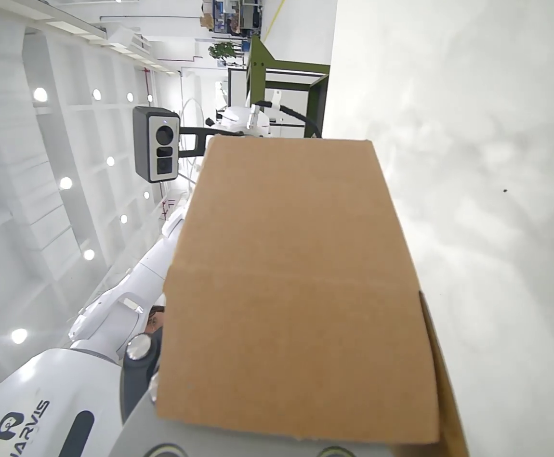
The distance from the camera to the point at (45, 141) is 3.357 meters.
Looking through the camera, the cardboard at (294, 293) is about 0.065 meters away.
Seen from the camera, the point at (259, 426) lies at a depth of 0.051 meters.
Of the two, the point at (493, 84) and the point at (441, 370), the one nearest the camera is the point at (441, 370).
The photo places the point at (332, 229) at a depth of 0.074 meters.
